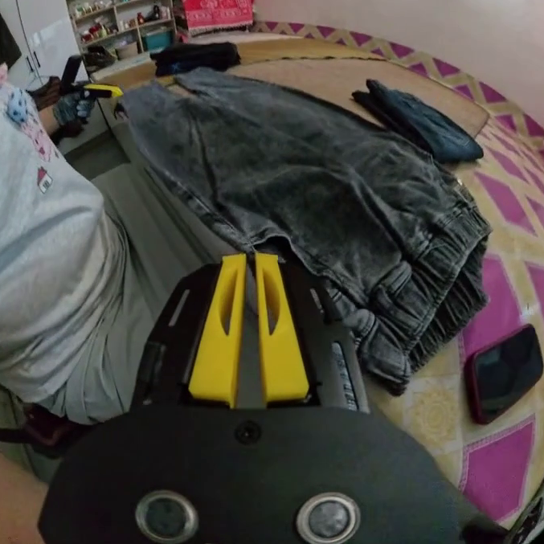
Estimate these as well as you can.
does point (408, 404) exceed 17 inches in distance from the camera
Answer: no
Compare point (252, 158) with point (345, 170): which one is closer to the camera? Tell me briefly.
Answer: That's point (345, 170).
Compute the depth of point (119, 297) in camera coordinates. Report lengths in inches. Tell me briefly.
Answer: Close to 12.2 inches.
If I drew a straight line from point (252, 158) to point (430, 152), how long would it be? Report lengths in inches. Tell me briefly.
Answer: Best guess: 13.6 inches.
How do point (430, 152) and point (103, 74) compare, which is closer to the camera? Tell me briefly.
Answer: point (430, 152)
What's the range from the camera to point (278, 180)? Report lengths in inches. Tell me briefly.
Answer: Its depth is about 10.9 inches.
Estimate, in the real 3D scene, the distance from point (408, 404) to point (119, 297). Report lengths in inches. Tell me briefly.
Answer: Somewhere around 15.9 inches.
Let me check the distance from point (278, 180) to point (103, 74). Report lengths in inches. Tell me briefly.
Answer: Around 74.3 inches.
